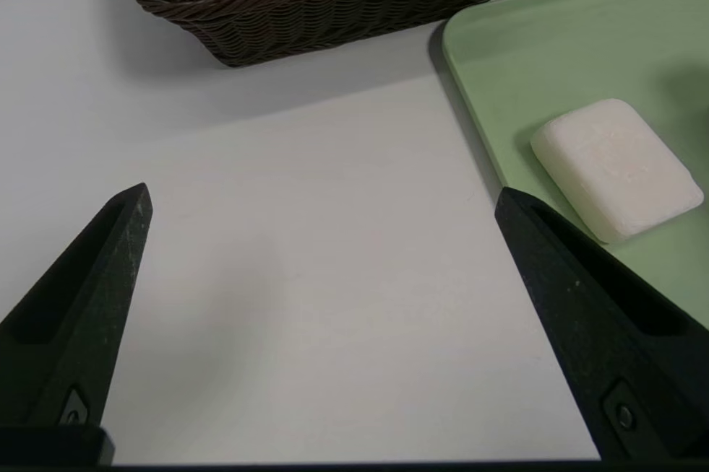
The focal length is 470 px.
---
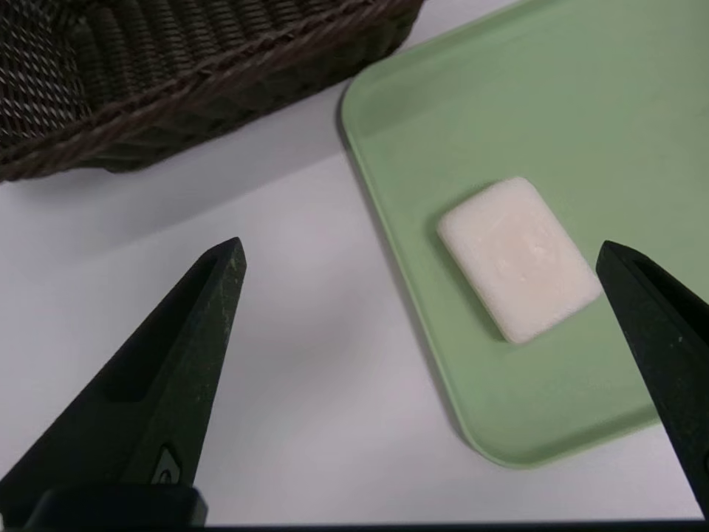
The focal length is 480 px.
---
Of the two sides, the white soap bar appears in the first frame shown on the right.
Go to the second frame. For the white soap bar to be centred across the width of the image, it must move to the left.
